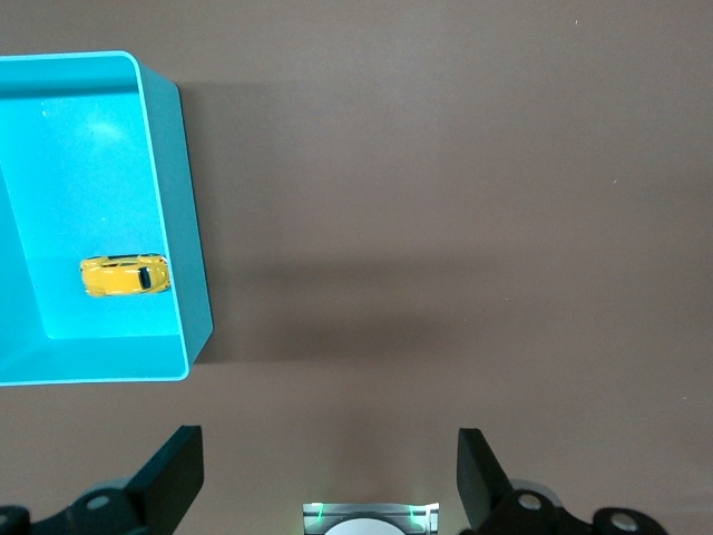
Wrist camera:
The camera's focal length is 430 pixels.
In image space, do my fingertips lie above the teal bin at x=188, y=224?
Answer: No.
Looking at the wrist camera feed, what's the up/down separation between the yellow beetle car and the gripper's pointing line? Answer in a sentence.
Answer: I'd say 29 mm up.
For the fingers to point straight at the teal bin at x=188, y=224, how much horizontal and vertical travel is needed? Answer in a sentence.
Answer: Shift it 182 mm left and 87 mm up.
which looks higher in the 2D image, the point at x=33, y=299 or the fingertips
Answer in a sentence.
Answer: In the 2D image, the point at x=33, y=299 appears higher than the fingertips.
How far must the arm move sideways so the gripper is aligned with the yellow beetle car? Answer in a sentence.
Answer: That's 259 mm left.
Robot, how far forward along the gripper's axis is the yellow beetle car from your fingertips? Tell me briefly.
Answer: About 330 mm along the axis.
